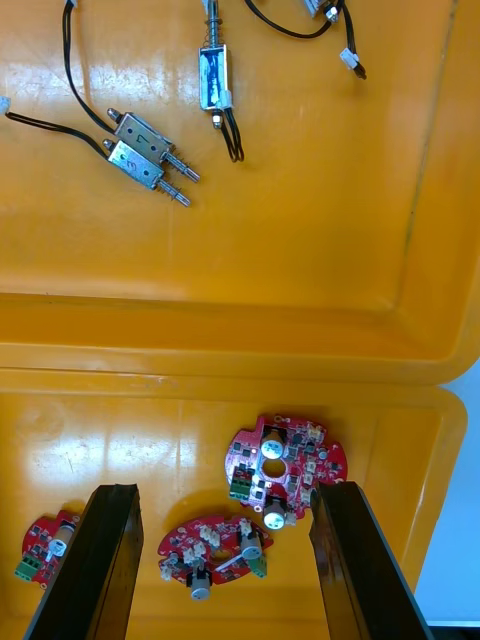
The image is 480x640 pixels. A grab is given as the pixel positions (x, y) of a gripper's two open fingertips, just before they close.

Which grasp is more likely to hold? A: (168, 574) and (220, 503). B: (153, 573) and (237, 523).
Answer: A

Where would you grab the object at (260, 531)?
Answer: [[160, 522], [226, 585]]

